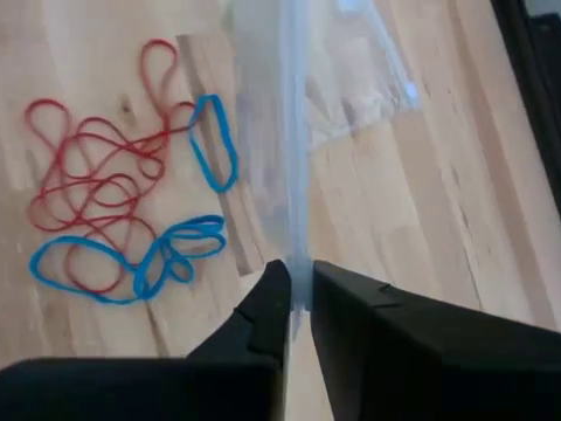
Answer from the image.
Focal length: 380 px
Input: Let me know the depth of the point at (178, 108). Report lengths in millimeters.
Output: 286 millimeters.
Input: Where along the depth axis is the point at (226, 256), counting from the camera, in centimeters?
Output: 28.2 centimeters.
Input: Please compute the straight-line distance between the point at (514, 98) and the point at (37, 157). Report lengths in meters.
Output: 0.464 meters.
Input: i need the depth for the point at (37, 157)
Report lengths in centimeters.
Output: 24.5 centimeters.
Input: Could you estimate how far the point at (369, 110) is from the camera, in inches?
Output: 13.8 inches.
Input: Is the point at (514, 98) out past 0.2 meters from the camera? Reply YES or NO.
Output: YES.
